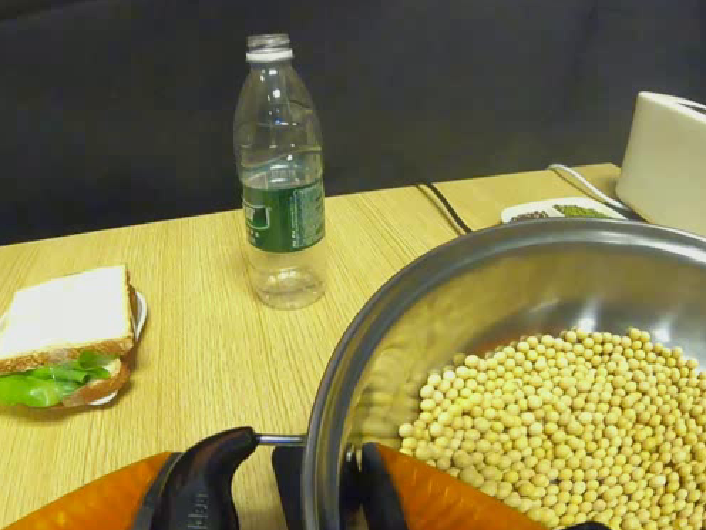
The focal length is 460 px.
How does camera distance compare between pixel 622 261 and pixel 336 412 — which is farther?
pixel 622 261

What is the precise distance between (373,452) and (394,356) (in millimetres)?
49

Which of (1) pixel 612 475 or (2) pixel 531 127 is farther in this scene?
(2) pixel 531 127

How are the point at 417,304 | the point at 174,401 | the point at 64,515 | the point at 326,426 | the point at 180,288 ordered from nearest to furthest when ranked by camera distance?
the point at 64,515
the point at 326,426
the point at 417,304
the point at 174,401
the point at 180,288

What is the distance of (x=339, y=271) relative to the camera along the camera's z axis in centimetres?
38.4

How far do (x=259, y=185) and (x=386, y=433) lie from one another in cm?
18.2

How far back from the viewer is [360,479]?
12.7 cm

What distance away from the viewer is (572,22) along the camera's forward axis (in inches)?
20.20

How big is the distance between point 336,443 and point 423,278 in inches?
3.28

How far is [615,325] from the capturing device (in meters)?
0.226

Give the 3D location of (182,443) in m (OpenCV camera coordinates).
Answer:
(-0.092, 0.118, 0.229)

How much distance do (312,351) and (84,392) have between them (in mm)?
151

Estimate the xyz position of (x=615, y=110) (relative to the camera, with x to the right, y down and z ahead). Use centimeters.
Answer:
(41.9, -25.5, 58.4)

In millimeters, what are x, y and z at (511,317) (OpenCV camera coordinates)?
(81, 30, 219)

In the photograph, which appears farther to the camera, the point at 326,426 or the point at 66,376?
the point at 66,376

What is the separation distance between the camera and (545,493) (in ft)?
0.498

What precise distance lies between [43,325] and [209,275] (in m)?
0.160

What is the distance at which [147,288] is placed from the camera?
1.169 ft

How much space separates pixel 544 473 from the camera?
159 millimetres

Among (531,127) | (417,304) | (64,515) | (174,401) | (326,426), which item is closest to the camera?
(64,515)

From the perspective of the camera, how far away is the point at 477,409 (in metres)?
0.186

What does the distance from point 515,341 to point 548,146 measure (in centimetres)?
55.2

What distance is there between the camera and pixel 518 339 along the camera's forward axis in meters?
0.221
